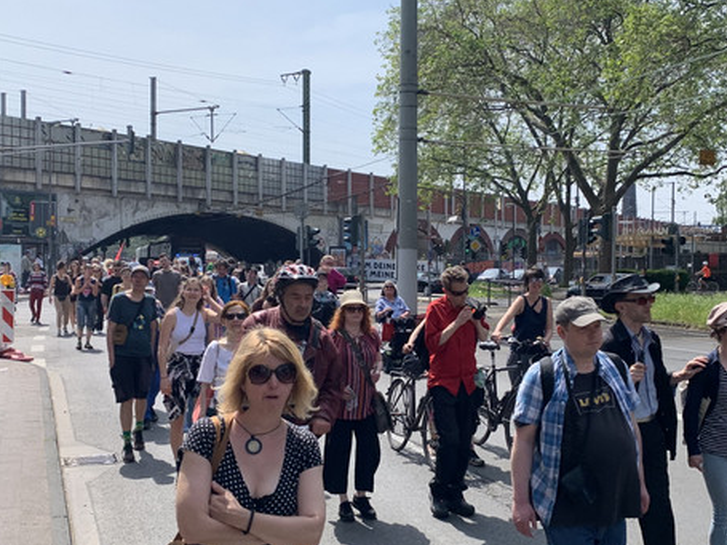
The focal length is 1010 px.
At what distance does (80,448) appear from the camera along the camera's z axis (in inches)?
378

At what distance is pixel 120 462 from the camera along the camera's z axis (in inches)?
352

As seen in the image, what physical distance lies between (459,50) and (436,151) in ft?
19.1

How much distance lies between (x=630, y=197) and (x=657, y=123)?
3470 centimetres

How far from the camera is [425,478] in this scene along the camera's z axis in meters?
8.36

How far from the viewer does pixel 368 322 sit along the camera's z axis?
263 inches

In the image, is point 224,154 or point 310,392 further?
point 224,154

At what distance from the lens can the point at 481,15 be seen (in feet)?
116

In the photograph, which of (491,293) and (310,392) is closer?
(310,392)

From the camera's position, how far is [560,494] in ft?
13.2

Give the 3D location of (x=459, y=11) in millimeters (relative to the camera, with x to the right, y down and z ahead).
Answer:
(3397, -9192, 35598)

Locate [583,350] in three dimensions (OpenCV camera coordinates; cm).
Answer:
(91, 32, 410)

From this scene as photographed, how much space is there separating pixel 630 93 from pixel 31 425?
70.7 ft

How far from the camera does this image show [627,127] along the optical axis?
3210 centimetres

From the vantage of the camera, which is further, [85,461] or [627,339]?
[85,461]

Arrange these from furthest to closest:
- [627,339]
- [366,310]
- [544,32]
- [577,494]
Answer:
[544,32] → [366,310] → [627,339] → [577,494]

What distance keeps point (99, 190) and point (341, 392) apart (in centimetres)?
5147

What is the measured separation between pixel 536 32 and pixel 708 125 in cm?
700

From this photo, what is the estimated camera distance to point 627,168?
3530cm

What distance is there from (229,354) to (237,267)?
18.8 m

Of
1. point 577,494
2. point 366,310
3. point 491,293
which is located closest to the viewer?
point 577,494

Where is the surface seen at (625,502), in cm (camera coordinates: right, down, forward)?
(107, 94, 404)

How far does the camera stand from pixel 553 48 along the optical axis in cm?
3366
